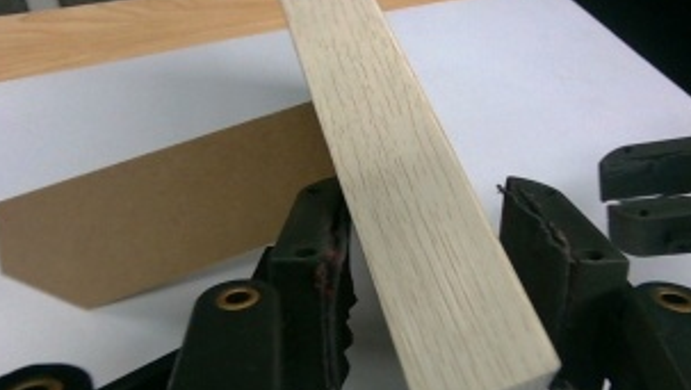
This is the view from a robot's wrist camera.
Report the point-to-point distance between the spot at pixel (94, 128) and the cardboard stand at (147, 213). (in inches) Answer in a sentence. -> It comes to 4.2 inches.
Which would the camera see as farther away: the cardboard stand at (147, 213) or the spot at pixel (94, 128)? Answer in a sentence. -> I think the spot at pixel (94, 128).
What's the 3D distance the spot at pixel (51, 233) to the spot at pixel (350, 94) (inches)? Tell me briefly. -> About 8.1 inches.
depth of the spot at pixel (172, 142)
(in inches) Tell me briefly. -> 12.4 inches from the camera.
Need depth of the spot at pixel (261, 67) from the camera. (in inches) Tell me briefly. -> 14.6 inches from the camera.
